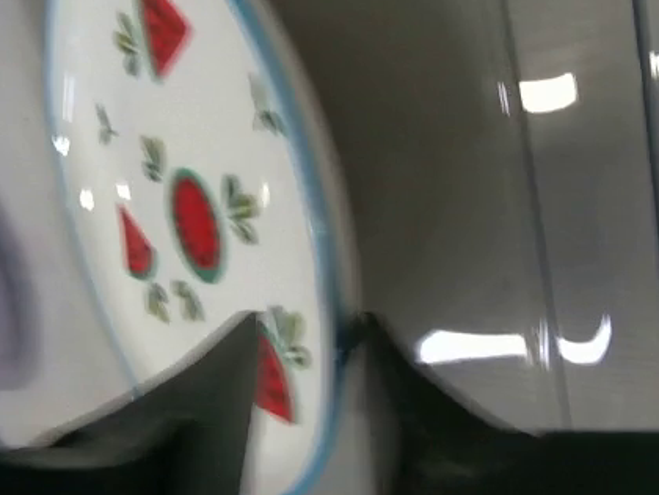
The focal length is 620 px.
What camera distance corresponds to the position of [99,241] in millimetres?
303

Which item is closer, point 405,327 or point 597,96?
point 597,96

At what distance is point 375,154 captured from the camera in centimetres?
20.8

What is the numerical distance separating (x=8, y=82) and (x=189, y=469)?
298 mm

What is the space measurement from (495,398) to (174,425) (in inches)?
6.33

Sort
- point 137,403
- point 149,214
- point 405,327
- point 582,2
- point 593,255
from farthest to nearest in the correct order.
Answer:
point 149,214, point 405,327, point 593,255, point 582,2, point 137,403

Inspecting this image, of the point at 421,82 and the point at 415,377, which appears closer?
the point at 415,377

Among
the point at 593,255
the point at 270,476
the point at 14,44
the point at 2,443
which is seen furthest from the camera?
the point at 2,443

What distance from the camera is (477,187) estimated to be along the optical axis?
193 mm

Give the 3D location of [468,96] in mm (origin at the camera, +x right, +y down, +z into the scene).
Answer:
(42, -45, 184)

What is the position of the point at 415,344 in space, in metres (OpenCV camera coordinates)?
(0.032, 0.036, 0.227)

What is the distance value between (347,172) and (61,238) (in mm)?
188

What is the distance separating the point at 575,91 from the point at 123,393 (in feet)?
0.947

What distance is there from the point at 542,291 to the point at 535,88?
0.205ft

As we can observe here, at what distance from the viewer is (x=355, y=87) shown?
0.204 m

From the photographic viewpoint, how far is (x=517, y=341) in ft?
0.669

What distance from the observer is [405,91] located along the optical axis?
0.638 feet

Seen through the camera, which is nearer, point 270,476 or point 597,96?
point 597,96

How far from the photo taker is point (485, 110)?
18.3 cm

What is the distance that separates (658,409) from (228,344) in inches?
5.56

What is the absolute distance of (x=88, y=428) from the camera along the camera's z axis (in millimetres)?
80

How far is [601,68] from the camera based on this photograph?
0.532ft

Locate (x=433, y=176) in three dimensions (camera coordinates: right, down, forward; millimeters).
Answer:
(34, -23, 200)
